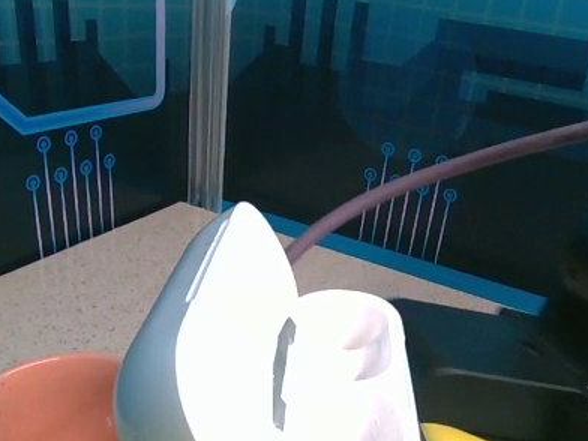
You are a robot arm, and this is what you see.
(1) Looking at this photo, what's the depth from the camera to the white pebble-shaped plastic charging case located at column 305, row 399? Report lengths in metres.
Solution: Close to 0.080 metres.
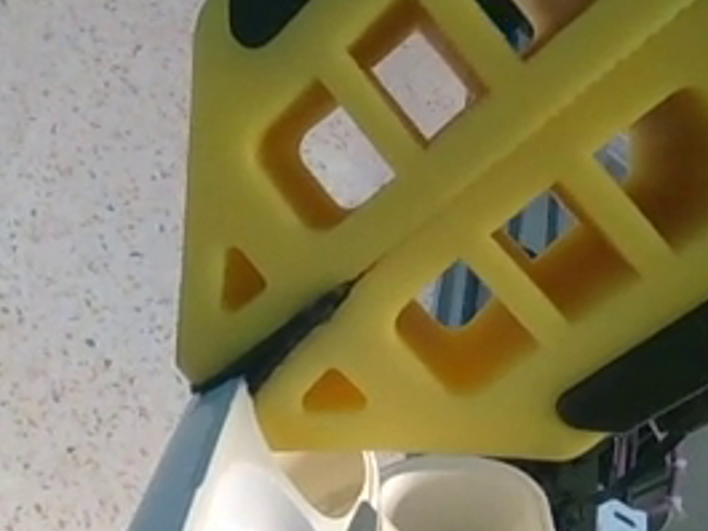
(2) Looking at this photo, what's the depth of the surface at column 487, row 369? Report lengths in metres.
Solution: Close to 0.091 metres.
